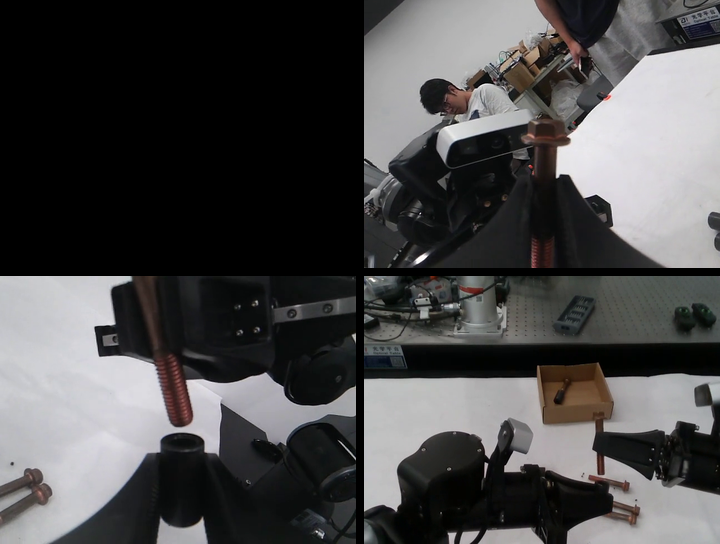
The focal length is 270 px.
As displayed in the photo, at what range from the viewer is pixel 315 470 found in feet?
1.053

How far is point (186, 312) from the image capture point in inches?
3.83

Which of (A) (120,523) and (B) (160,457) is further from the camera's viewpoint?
(B) (160,457)

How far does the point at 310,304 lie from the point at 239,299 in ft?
0.113

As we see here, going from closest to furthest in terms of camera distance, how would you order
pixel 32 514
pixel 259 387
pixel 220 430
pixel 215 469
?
pixel 215 469
pixel 32 514
pixel 220 430
pixel 259 387

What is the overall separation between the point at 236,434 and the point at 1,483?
1.477 ft

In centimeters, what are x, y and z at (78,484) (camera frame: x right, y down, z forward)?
(-10.2, 8.8, 28.2)

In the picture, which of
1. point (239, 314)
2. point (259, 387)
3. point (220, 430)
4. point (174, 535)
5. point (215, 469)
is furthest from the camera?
point (259, 387)

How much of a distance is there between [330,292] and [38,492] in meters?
0.255

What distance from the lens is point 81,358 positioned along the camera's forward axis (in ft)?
1.560

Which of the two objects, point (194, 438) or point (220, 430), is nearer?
point (194, 438)

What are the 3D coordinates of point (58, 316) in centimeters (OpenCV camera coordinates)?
(-23.9, -16.2, 55.0)

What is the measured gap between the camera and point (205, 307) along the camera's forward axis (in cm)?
10.6

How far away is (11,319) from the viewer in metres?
0.448

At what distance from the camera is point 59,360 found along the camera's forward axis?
0.434 metres

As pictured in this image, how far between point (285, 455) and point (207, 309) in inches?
12.49

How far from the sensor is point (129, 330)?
0.091m

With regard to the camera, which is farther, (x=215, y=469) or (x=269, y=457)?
(x=269, y=457)

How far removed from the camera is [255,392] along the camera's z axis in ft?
2.286

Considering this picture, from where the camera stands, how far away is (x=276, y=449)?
615 millimetres

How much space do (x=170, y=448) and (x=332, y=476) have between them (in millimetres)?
270

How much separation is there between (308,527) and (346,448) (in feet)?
0.414

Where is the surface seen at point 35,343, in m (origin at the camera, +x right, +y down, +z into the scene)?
(-0.224, -0.086, 0.434)
